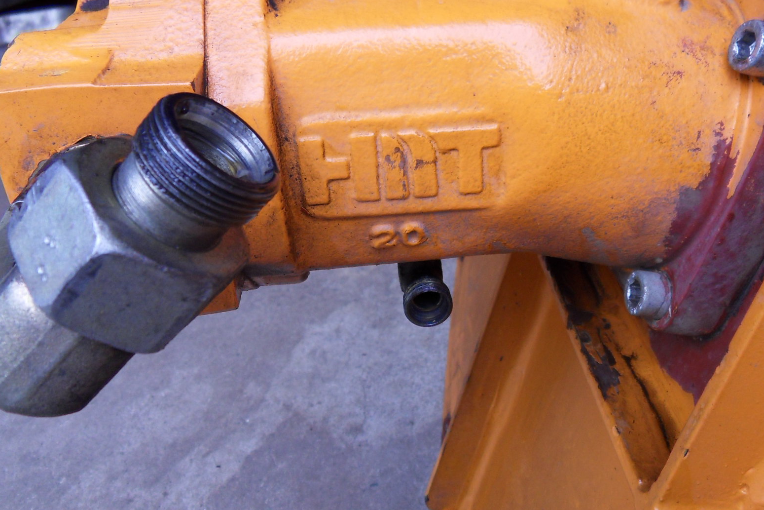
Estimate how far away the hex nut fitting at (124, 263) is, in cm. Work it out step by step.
Opposite edges: (31, 184), (194, 318)
Real span: about 5.7 cm
Span in the image = sqrt((194 - 31)^2 + (318 - 184)^2) = 211 px
Focal length: about 700 px
Distance = focal length * real span / span in the image = 700 * 5.7 / 211 = 18.9 cm
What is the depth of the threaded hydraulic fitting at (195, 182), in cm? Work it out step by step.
Opposite edges: (137, 226), (243, 120)
Real span: about 3.9 cm
Span in the image = sqrt((243 - 137)^2 + (226 - 120)^2) = 150 px
Distance = focal length * real span / span in the image = 700 * 3.9 / 150 = 18.2 cm
